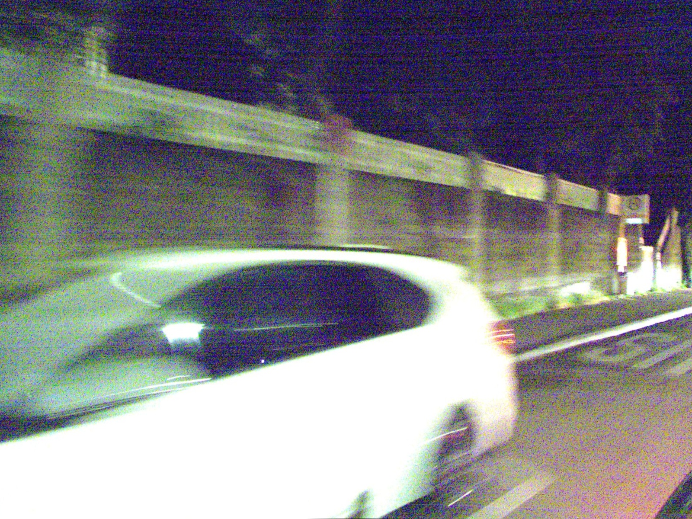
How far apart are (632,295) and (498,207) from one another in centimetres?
824

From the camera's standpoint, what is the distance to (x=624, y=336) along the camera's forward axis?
8.38 meters

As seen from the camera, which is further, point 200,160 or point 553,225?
point 553,225

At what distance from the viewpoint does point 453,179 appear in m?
8.81

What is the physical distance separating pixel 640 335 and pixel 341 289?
26.3 ft

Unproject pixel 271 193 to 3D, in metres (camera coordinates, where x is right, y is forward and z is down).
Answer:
(-1.06, 6.15, -0.91)

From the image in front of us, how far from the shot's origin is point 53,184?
15.2 feet

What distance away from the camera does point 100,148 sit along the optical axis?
4.88 m

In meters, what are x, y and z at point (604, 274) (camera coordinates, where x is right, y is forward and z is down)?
(8.26, 13.39, 0.46)

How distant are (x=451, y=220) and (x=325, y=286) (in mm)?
5890

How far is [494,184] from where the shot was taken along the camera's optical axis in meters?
9.82

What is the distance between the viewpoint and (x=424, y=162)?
8233 mm

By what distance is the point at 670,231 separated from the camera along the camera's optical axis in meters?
19.1

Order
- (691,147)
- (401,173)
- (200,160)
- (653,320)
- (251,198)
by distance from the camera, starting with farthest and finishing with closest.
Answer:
(691,147), (653,320), (401,173), (251,198), (200,160)

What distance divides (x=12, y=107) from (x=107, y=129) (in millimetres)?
854

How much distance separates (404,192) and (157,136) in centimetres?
412

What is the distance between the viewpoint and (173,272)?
5.78 feet

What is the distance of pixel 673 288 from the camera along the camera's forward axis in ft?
58.9

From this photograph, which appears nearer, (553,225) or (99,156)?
(99,156)

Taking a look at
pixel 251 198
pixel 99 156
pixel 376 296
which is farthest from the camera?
pixel 251 198

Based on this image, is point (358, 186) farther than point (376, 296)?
Yes

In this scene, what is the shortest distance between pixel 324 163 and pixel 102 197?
314 cm

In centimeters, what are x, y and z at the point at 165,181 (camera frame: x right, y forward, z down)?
(-217, 527, -91)
